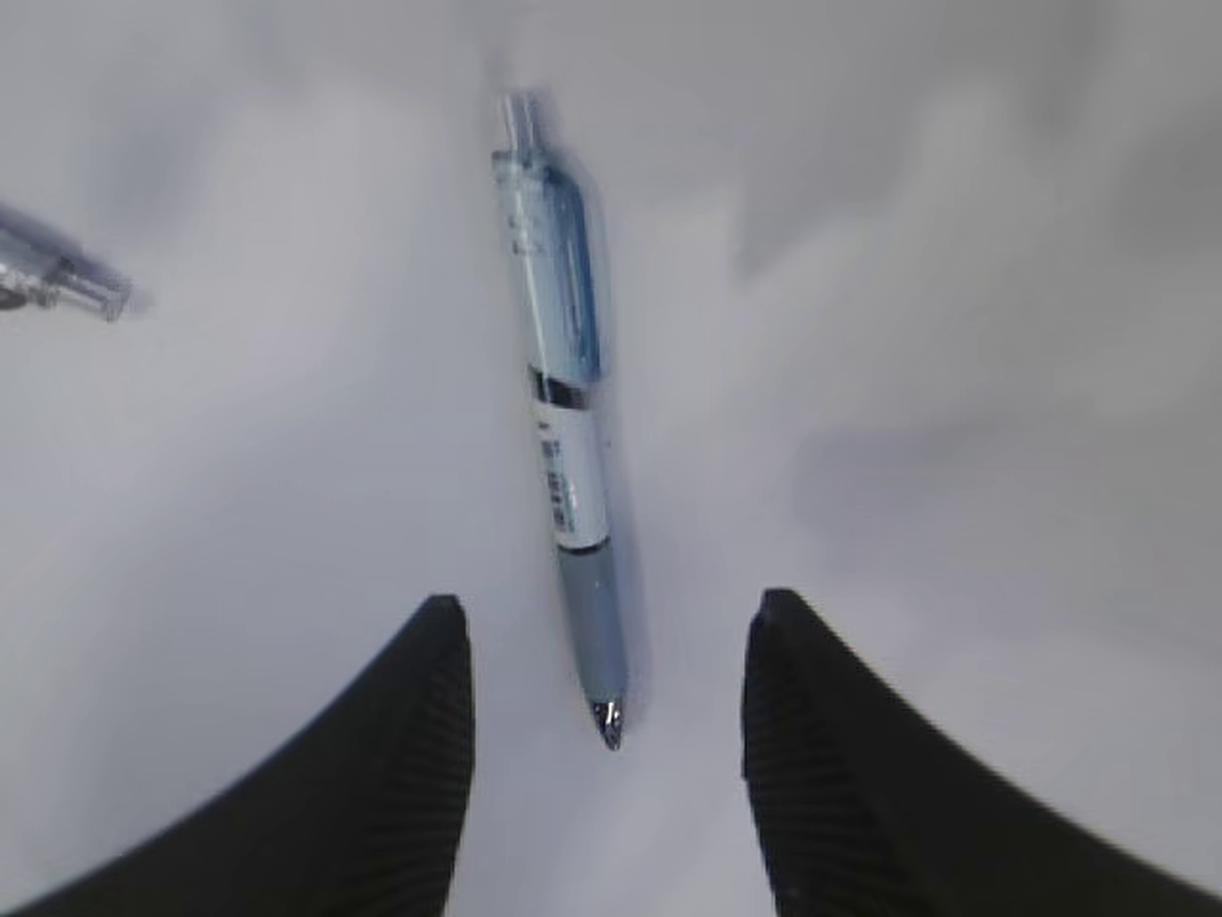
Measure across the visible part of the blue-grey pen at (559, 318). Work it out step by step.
Real span ≈ 14.2 cm
Edges: (523, 93), (624, 719)
Span in pixels = √((624 − 523)² + (719 − 93)²) = 634 px
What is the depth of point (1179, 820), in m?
0.243
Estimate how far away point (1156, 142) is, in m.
0.189
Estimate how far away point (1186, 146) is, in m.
0.189
